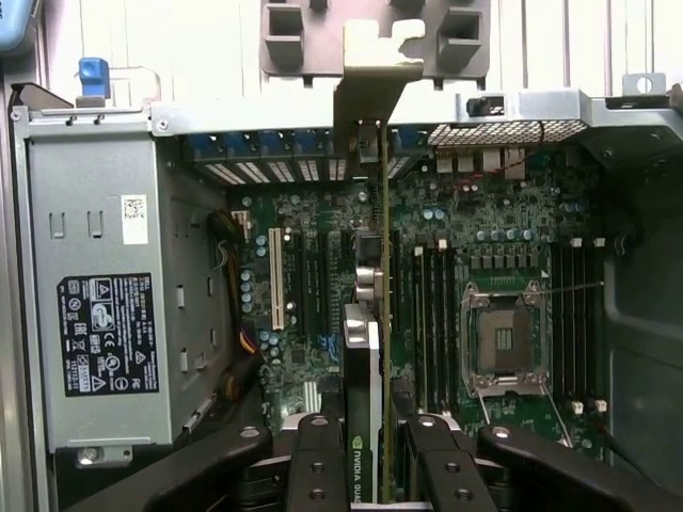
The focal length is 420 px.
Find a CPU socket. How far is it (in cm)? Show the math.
Location: (504, 333)
Opposite edges: (503, 292), (505, 393)
Size in the image = sqrt((505 - 503)^2 + (393 - 292)^2) = 101 px
Actual size: about 8.8 cm
Depth = focal length * actual size / size in the image = 420 * 8.8 / 101 = 36.6 cm
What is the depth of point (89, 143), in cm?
21.7
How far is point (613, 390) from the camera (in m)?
0.366
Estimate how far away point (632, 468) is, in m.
0.348
